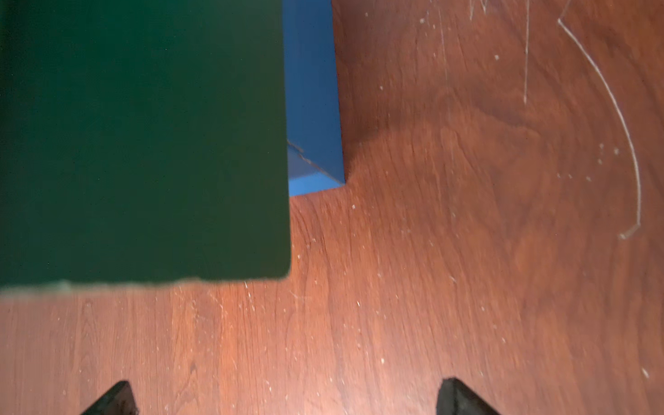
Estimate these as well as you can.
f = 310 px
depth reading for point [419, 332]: 0.19 metres
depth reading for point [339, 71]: 0.24 metres
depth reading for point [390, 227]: 0.21 metres
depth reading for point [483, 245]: 0.19 metres
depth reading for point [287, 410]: 0.22 metres
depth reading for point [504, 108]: 0.20 metres
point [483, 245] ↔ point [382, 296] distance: 0.07 metres
